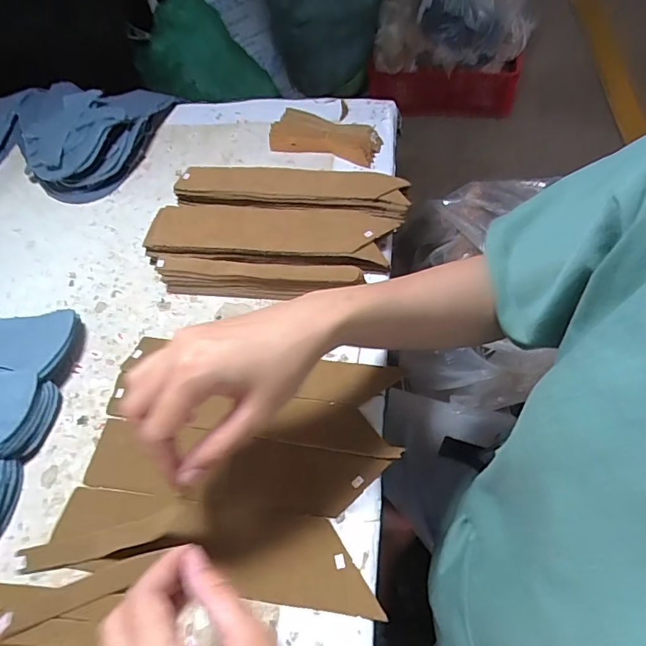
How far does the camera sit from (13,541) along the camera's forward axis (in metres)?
0.34

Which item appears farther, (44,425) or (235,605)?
(44,425)

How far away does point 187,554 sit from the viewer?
24.4 cm

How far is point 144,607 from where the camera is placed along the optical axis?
0.21m

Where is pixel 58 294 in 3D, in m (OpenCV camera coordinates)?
(-0.267, -0.029, 0.476)

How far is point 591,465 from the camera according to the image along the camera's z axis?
202 mm

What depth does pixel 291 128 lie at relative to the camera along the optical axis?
0.57 meters

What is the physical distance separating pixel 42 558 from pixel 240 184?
36.8 cm

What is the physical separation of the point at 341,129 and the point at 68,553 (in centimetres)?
48.4

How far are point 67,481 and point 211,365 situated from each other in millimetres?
216

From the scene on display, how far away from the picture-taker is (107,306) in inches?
18.15

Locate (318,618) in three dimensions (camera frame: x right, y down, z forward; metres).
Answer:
(-0.003, 0.188, 0.299)

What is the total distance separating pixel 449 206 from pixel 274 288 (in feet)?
1.35

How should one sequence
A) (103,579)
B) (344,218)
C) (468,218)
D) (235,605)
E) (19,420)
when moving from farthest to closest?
(468,218) → (344,218) → (19,420) → (103,579) → (235,605)

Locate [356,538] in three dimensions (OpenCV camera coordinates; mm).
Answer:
(23, 147, 322)

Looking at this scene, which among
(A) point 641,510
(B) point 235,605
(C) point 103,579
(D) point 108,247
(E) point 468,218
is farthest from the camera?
(E) point 468,218

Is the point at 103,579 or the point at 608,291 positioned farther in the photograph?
the point at 103,579

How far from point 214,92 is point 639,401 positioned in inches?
81.84

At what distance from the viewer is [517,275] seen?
0.35 meters

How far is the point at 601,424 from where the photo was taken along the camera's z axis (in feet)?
0.66

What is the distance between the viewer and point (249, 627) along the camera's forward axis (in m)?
0.22

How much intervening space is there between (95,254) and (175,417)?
331 mm

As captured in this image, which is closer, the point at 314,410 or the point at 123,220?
the point at 314,410
